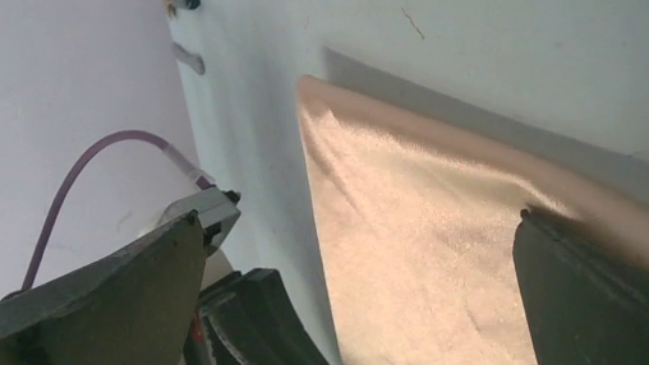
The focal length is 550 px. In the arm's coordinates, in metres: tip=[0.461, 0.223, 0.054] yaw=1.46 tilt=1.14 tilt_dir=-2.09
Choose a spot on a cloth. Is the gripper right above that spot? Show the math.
Cloth: pixel (422, 188)
Where the gripper would land: (465, 190)
Error right in the picture ≈ -0.022 m
Error up in the picture ≈ -0.011 m
Picture right, in the arm's axes = (cos(yaw), sin(yaw)) = (cos(1.46), sin(1.46)) = (0.111, 0.994)
Picture up, in the arm's axes = (-sin(yaw), cos(yaw)) = (-0.994, 0.111)
Move = error right × picture right + error up × picture up = -0.022 × (0.111, 0.994) + (-0.011) × (-0.994, 0.111) = (0.008, -0.023) m
Target = tip + move = (0.461, 0.223) + (0.008, -0.023) = (0.469, 0.200) m
Distance to move = √(0.008² + (-0.023)²) = 0.024 m
Lined up (within 0.02 m)? 0.024 ≥ 0.02, so no
